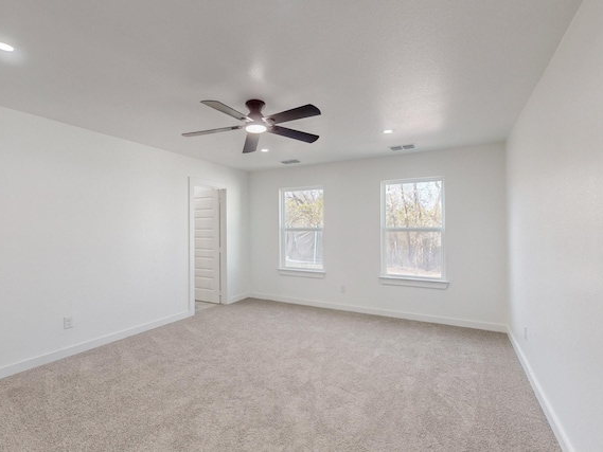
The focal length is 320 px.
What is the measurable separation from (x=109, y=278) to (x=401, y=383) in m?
3.42

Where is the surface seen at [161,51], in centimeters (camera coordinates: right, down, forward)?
(-89, -111, 201)

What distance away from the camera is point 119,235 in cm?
393

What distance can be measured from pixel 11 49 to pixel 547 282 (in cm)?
389

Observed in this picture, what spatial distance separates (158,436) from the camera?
2.07 m

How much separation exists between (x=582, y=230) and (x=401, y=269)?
10.9ft

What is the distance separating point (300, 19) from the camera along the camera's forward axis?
5.66 feet

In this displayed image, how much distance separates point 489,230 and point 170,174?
176 inches

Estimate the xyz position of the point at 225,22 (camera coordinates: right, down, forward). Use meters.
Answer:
(-0.42, -1.11, 1.74)

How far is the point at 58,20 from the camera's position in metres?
1.70

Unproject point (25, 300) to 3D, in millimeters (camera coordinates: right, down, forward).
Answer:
(-2686, 722, 3046)

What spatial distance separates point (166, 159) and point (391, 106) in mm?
3185

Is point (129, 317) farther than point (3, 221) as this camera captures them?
Yes

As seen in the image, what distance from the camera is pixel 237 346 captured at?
12.1ft

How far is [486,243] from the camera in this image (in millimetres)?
4356

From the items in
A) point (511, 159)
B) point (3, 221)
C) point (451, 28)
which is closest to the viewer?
point (451, 28)

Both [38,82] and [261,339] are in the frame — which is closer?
[38,82]

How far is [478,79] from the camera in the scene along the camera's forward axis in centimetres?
246

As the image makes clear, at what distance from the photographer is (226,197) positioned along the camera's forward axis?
5.70 meters

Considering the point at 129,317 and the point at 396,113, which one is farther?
the point at 129,317

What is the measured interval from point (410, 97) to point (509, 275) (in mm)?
2706

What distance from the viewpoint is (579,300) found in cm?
176

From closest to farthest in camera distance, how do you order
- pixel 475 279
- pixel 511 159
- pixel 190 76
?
pixel 190 76 < pixel 511 159 < pixel 475 279
